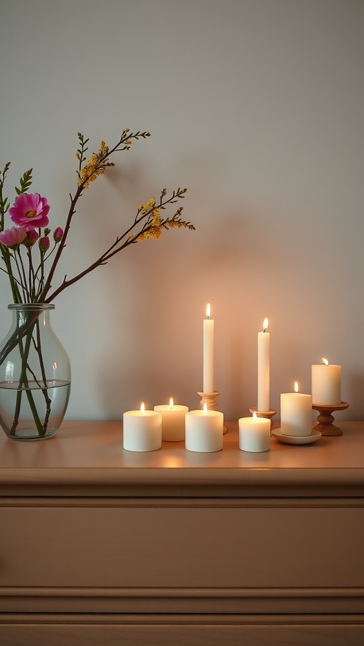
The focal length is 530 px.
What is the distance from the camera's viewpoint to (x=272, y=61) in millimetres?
1182

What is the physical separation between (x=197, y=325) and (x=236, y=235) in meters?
0.22

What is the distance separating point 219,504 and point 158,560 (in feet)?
0.41

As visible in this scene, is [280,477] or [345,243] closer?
[280,477]

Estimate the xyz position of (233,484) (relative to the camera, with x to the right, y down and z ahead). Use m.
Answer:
(0.08, 0.24, 0.80)

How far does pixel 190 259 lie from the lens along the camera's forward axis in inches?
47.3

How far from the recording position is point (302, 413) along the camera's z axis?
0.96 m

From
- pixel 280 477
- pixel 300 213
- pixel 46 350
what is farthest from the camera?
pixel 300 213

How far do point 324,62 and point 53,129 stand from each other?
0.62 metres

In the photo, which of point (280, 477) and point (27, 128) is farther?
point (27, 128)

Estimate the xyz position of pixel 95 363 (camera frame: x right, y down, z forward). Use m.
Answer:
(-0.20, 0.09, 1.21)

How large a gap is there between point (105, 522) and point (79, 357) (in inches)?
18.5

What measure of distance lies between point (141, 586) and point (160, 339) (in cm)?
54

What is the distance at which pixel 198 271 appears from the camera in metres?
1.20

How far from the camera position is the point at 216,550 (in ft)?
2.66

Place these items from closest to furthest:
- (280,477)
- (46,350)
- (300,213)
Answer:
1. (280,477)
2. (46,350)
3. (300,213)

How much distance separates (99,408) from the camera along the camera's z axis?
121 cm

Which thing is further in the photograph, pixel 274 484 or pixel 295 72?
pixel 295 72

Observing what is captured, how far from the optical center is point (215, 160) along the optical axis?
1.19 m

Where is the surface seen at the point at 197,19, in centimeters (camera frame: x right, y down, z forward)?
(3, -68, 118)

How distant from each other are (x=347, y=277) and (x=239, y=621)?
73 cm

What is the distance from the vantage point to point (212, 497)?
812 millimetres

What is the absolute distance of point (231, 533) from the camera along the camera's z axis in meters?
0.81
